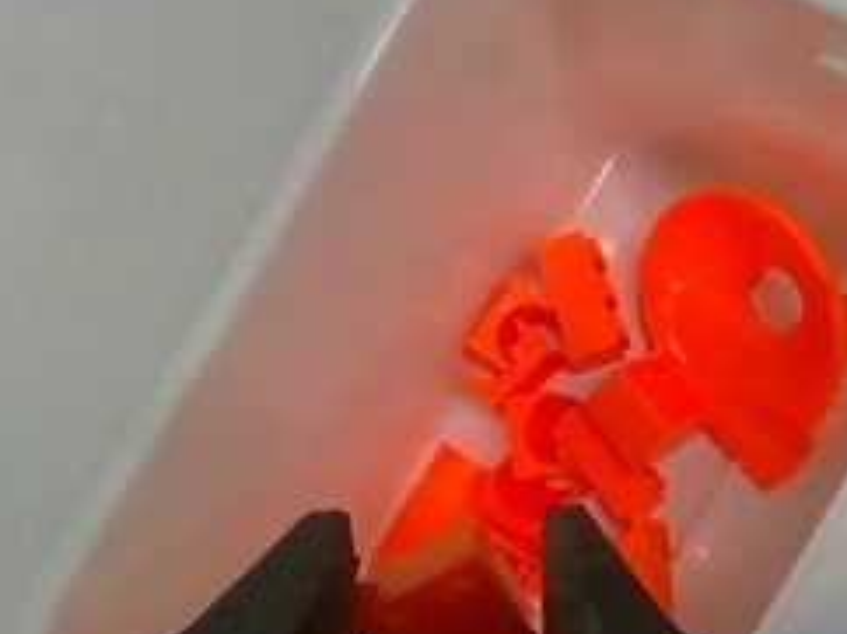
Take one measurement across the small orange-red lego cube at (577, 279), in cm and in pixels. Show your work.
Physical size ≈ 2.5 cm
Edges: (564, 233), (601, 360)
Apparent size = sqrt((601 - 564)^2 + (360 - 233)^2) = 132 px
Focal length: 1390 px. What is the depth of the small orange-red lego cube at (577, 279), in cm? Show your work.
Distance from the camera = focal length * physical size / apparent size = 1390 * 2.5 / 132 = 26.3 cm
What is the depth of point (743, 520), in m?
0.259
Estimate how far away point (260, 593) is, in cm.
11.6
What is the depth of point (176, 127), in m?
0.304
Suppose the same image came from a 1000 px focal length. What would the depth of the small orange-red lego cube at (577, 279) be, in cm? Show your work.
Distance from the camera = focal length * physical size / apparent size = 1000 * 2.5 / 132 = 18.9 cm
